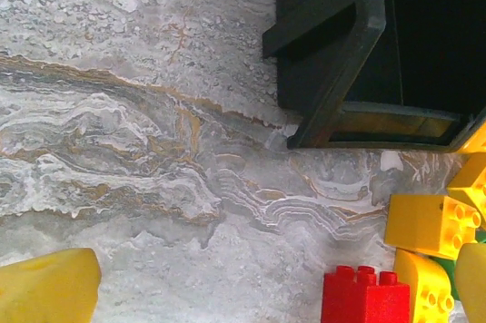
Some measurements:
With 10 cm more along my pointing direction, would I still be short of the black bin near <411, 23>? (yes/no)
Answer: yes
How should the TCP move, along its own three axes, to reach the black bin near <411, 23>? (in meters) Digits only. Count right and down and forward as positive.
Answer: [+0.093, -0.035, +0.182]
